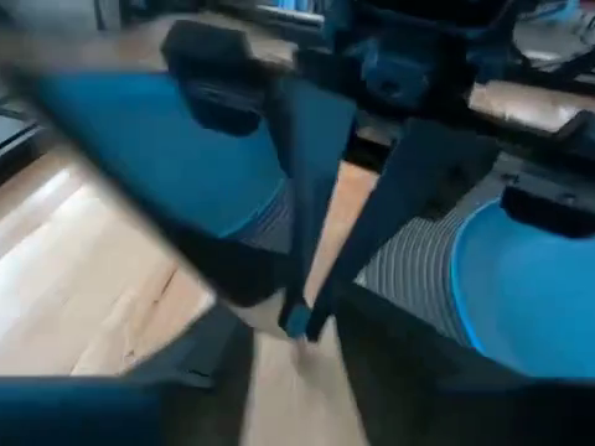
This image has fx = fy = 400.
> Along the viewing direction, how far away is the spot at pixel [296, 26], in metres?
0.624 m.
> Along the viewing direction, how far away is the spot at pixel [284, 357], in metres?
0.221 m.
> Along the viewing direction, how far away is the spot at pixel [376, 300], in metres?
0.091 m.
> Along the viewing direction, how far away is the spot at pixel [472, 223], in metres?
0.298 m.
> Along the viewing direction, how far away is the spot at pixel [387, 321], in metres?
0.079 m.
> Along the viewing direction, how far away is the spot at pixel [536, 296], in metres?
0.274 m.
